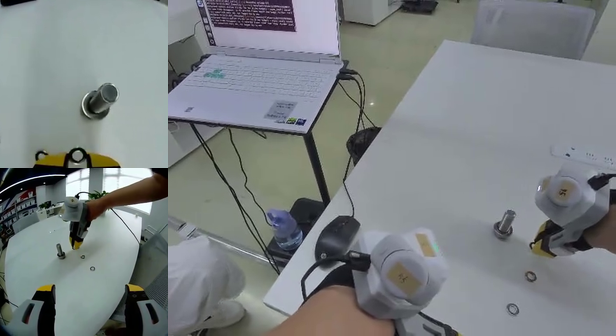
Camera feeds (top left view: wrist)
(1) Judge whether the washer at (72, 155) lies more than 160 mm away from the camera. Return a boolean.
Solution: false
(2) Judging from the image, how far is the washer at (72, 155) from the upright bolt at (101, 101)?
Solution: 63 mm
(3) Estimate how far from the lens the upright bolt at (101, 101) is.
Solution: 108 mm
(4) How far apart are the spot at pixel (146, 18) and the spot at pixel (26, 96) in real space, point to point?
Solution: 317 mm
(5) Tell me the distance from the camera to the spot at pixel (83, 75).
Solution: 179 mm
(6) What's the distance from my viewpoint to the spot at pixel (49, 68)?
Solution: 176 mm
